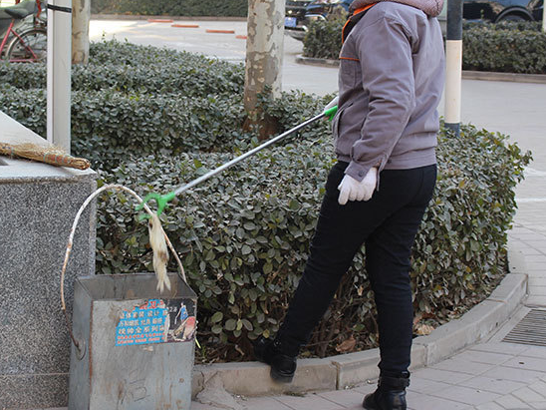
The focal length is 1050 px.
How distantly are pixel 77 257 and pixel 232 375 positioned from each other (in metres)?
0.82

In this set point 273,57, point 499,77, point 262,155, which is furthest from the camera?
point 499,77

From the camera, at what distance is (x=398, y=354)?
4004 mm

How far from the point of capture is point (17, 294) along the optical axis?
12.2 ft

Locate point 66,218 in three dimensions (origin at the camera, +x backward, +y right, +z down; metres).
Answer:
(-3.75, -0.74, 0.05)

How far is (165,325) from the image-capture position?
12.2 feet

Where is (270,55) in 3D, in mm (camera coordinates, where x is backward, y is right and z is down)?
(-7751, -18, -1103)

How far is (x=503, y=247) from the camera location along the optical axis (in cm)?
611

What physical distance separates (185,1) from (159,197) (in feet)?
97.9

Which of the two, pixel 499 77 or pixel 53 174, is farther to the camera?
pixel 499 77

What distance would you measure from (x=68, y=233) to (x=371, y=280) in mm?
1160

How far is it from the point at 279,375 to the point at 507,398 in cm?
95

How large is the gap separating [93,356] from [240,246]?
83 cm

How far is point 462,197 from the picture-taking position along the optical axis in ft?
16.9

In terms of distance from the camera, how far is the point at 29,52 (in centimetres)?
1187

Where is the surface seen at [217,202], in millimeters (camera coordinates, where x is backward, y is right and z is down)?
(-4411, -232, -13)

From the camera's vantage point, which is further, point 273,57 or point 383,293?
point 273,57

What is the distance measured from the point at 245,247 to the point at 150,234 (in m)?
0.62

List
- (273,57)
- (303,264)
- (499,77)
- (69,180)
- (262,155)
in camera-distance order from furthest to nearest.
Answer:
(499,77)
(273,57)
(262,155)
(303,264)
(69,180)

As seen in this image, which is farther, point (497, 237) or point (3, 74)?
point (3, 74)

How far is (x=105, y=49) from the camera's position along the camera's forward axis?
431 inches

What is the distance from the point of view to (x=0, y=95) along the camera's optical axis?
7320 mm

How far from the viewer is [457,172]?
533cm
